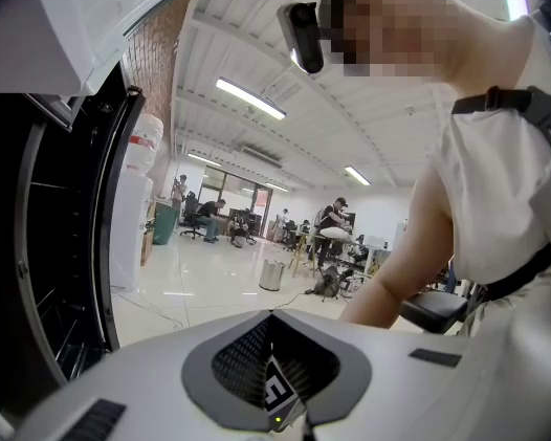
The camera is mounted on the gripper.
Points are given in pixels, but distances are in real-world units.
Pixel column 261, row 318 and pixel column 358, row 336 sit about 56 mm from each other.
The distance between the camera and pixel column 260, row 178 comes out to 4958 mm.
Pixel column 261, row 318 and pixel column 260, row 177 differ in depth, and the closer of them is pixel column 261, row 318.
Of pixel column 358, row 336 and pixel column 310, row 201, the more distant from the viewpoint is pixel column 310, row 201.
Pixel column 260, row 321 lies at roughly 83 mm from the camera.
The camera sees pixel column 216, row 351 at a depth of 52 mm.
